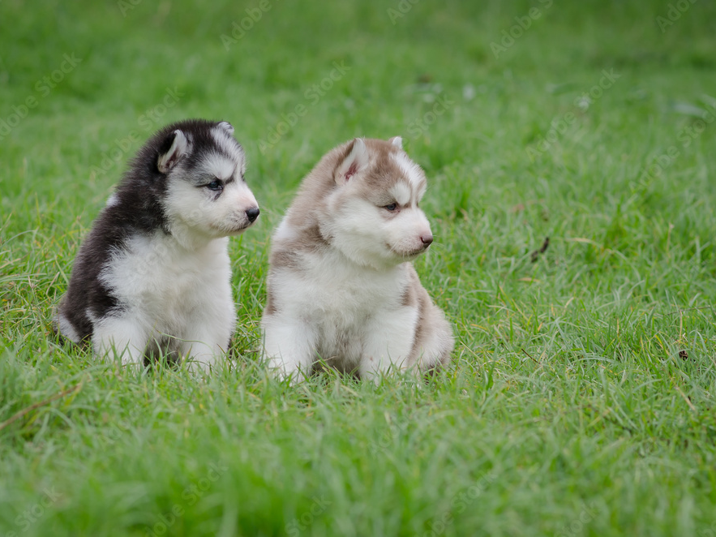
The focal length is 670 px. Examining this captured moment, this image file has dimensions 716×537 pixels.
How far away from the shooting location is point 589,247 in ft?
17.7

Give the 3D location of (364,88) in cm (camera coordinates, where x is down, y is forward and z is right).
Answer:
(-246, 910, 9)

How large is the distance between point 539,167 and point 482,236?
61.3 inches

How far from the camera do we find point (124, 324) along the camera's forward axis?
353 cm

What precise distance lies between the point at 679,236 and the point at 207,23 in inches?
357

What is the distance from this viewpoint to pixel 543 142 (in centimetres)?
681

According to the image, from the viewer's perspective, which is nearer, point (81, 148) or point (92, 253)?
point (92, 253)

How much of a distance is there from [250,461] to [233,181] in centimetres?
178

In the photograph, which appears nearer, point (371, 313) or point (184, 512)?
point (184, 512)

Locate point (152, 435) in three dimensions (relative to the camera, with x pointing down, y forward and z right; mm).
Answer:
(702, 2807, -868)

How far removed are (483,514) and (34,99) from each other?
347 inches

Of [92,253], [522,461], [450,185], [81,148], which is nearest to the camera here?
[522,461]

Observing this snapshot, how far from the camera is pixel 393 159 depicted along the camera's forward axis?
3661 millimetres

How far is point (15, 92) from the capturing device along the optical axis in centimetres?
908

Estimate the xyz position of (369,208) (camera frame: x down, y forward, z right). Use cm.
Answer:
(-32, 357, 6)

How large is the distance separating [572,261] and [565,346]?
1.44 metres

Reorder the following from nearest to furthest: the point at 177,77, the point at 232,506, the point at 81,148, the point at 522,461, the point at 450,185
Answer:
the point at 232,506
the point at 522,461
the point at 450,185
the point at 81,148
the point at 177,77

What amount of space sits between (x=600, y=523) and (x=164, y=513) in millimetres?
1565

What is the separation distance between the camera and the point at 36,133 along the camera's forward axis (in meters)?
8.03

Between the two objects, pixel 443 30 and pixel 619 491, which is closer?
pixel 619 491

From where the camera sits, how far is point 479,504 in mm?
2437

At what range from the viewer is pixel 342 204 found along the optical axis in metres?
3.60

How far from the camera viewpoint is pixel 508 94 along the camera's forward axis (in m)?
9.23
